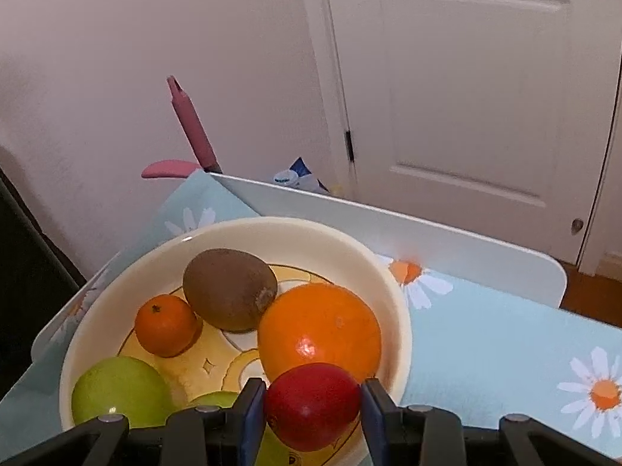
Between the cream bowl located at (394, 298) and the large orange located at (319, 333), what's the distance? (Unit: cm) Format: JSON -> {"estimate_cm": 5.1}
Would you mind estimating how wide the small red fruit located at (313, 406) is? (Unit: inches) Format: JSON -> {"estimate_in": 1.2}
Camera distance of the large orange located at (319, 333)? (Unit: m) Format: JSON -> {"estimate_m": 0.202}
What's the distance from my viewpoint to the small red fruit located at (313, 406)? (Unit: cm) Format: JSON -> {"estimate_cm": 12.7}
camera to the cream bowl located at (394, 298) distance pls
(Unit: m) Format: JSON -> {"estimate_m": 0.231}
